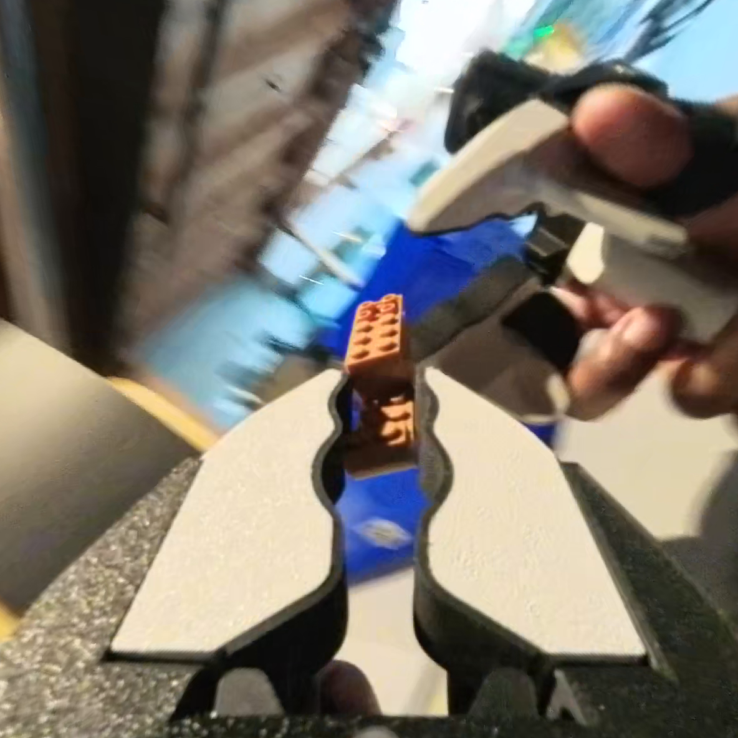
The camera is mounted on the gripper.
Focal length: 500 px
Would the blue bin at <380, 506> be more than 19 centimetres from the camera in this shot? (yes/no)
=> yes
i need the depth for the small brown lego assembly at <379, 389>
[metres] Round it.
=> 0.14 metres
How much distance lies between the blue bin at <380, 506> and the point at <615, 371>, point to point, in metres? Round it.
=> 0.26 metres
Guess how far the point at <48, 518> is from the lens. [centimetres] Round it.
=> 64 centimetres
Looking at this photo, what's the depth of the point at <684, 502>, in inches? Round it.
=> 9 inches
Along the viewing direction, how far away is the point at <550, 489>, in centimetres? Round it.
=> 8 centimetres
